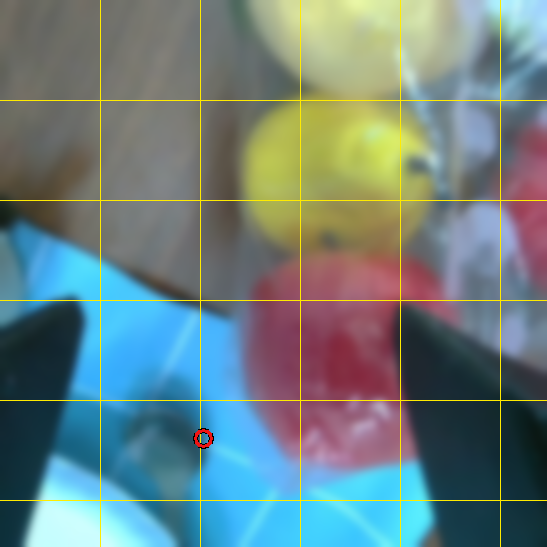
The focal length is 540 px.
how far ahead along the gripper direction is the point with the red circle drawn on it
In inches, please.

Approximately 0.9 inches.

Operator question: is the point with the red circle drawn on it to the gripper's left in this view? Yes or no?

Yes.

